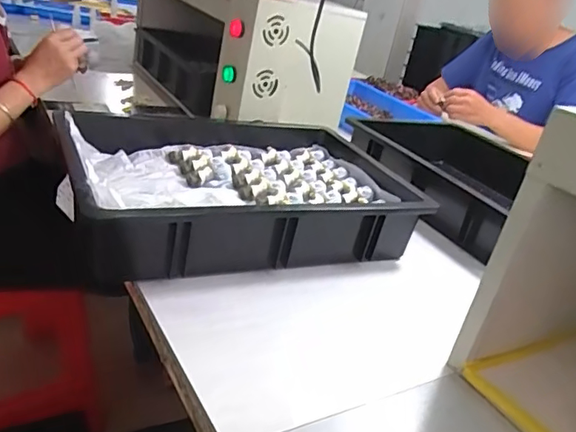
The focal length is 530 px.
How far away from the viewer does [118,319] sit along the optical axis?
5.211 ft

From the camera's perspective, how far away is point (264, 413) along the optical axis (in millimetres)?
435

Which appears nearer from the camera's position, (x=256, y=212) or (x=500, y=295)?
(x=500, y=295)

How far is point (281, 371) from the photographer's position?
0.485 meters

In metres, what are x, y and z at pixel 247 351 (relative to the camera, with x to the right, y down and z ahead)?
(-0.038, 0.129, 0.497)

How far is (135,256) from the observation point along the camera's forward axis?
3.259 feet

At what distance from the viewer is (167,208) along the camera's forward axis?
528mm

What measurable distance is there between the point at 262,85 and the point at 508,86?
3.131 feet

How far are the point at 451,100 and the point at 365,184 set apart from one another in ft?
2.440

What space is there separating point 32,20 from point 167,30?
2.411 feet

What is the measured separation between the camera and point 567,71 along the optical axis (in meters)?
1.374

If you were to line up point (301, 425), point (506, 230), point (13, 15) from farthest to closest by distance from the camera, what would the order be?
1. point (13, 15)
2. point (506, 230)
3. point (301, 425)

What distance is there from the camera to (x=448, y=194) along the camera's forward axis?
80.9 cm

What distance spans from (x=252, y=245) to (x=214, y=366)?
163 millimetres

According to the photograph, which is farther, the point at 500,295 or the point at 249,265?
the point at 249,265

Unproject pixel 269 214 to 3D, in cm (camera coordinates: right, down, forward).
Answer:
(-2.1, -0.2, 57.7)

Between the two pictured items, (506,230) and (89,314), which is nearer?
(506,230)

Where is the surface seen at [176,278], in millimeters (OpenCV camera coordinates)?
(-122, 69, 577)

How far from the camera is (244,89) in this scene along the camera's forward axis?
0.889 meters

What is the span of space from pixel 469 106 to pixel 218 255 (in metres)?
0.998

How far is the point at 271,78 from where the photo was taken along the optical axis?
90.0cm

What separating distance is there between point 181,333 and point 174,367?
3.6cm

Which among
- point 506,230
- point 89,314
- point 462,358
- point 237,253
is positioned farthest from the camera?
point 89,314
